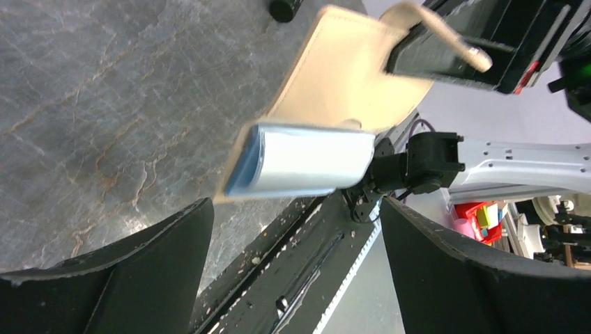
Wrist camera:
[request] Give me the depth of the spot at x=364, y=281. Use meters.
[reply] 0.48 m
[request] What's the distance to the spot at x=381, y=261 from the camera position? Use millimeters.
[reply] 527 mm
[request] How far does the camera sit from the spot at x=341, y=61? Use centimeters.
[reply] 14 cm
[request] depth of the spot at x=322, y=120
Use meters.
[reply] 0.17 m
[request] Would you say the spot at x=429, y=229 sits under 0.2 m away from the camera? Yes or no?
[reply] yes
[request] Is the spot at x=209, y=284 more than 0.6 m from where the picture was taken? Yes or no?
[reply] no
